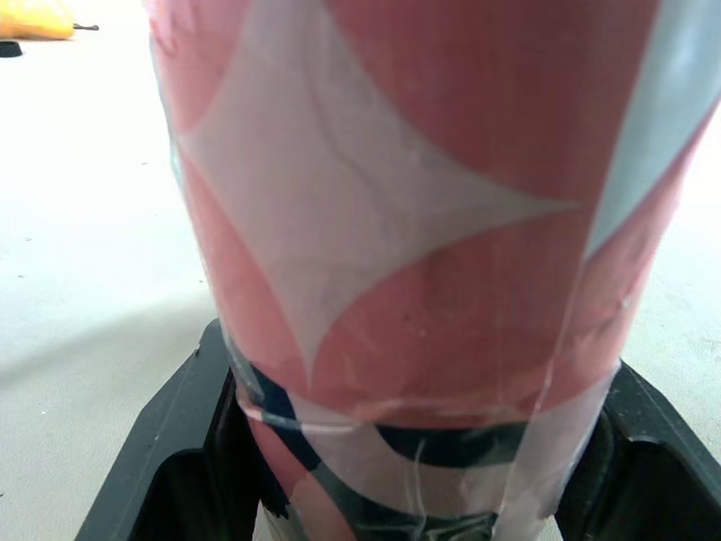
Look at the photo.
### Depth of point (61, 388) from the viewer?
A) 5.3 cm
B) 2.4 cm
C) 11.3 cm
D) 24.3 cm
C

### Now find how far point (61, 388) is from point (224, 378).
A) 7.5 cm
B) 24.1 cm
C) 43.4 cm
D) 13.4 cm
A

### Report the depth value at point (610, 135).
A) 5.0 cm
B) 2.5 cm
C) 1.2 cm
A

